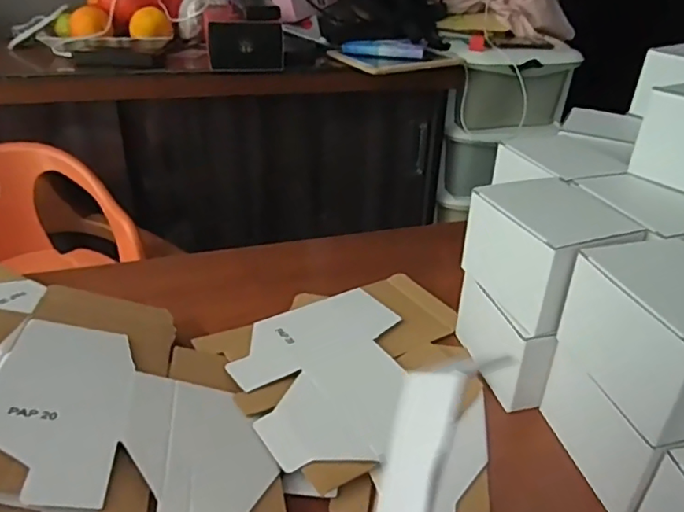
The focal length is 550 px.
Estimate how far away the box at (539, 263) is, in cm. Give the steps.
Edge pixels: (625, 216), (516, 331)
Actual size ≈ 13.7 cm
Size in pixels = sqrt((625 - 516)^2 + (331 - 216)^2) = 158 px
Depth = focal length * actual size / size in pixels = 550 * 13.7 / 158 = 47.7 cm
